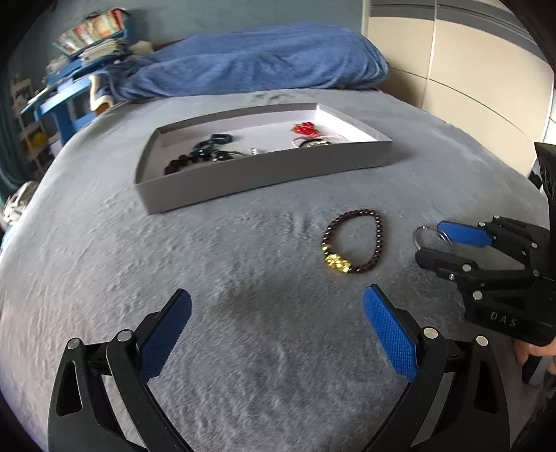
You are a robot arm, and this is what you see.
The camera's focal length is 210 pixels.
Ranking the gold charm at pixel column 335, row 263 and the grey tray at pixel column 261, row 174 by depth, the farther comes out as the grey tray.
The depth at the blue blanket at pixel column 261, row 59 is 69 centimetres.
In camera coordinates, the surface at column 354, row 120 has a depth of 28 centimetres.
The depth of the surface at column 106, row 157 is 29 centimetres.
Comparing how far the surface at column 335, row 380 and the surface at column 129, row 135 are from the camera, the nearer is the surface at column 335, row 380.
